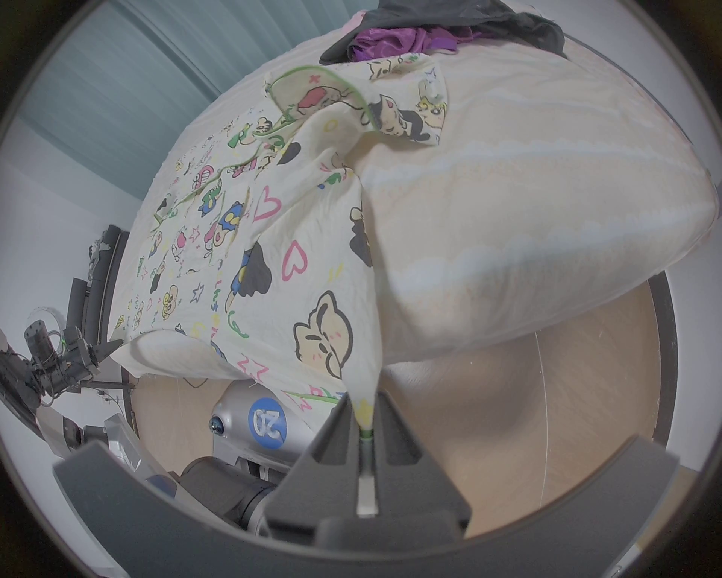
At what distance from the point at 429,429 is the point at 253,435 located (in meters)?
0.416

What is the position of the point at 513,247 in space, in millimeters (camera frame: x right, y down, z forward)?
(86, -24, 90)

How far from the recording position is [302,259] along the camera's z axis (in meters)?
0.100

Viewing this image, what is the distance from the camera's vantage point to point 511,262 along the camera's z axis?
9.1 centimetres

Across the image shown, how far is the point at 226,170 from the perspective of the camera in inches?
7.87

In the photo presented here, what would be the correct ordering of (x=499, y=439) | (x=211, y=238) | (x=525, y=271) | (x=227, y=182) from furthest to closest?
(x=499, y=439) → (x=227, y=182) → (x=211, y=238) → (x=525, y=271)

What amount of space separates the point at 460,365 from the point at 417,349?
16.40 inches

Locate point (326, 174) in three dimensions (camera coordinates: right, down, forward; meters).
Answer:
(-0.019, -0.064, 0.098)

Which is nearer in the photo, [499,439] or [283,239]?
[283,239]

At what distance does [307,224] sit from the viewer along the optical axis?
0.328 ft

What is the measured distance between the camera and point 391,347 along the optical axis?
0.118m

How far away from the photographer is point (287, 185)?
0.093m

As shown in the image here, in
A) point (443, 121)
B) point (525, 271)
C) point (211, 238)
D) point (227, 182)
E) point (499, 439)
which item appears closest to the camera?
point (525, 271)

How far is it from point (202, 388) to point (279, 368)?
101.8cm

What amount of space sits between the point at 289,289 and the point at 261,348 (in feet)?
0.134

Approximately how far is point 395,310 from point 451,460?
56.0 cm

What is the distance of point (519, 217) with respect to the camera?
3.55 inches

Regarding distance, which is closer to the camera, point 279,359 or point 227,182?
point 279,359

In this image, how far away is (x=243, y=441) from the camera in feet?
0.963

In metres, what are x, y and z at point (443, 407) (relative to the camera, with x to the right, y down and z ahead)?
(0.211, 0.301, 0.428)

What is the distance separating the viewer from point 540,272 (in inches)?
3.43

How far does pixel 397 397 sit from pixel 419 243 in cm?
48.3
